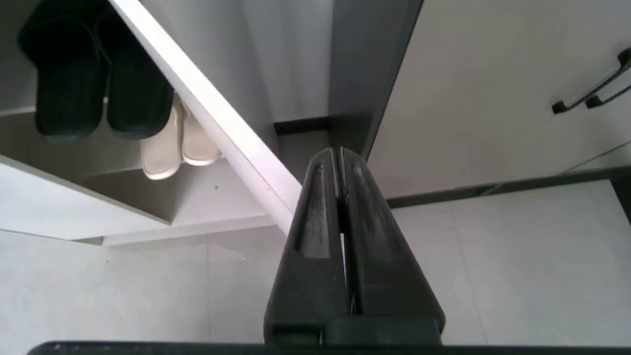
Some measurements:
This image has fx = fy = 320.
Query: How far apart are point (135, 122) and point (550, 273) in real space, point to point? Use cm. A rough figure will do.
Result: 114 centimeters.
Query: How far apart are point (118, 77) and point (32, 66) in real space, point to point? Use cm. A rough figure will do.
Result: 13 centimeters.
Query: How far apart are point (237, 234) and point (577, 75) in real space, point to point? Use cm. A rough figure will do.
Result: 89 centimeters.
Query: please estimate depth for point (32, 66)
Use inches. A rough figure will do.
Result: 17 inches.
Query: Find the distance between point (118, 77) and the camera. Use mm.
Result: 425 millimeters.
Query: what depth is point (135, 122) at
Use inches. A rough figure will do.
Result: 16 inches.
